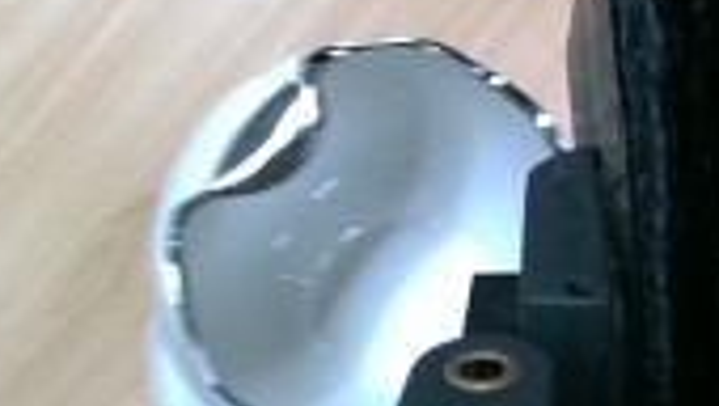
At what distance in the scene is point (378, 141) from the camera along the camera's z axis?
1.093 ft

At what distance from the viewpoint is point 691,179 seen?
0.280 feet

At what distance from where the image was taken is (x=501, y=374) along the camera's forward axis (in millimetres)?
76

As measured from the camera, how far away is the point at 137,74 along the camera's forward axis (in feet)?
1.447

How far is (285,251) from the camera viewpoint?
34.0 cm

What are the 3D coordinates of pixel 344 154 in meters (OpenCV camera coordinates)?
(-0.003, -0.017, 0.331)

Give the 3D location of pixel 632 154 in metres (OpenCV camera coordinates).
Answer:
(0.026, -0.005, 0.084)

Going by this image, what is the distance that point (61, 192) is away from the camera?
0.421m

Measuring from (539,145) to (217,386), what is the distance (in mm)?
120

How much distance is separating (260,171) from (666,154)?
19.4 cm

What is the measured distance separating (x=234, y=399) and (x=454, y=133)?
120mm

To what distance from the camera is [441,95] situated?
12.28 inches

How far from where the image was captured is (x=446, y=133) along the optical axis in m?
0.331

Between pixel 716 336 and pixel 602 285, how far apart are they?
0.012 meters

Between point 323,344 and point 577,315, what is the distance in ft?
0.888

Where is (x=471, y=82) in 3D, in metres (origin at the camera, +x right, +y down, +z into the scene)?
(0.037, -0.040, 0.300)

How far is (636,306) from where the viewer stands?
0.082m

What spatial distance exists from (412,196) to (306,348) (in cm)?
6.8
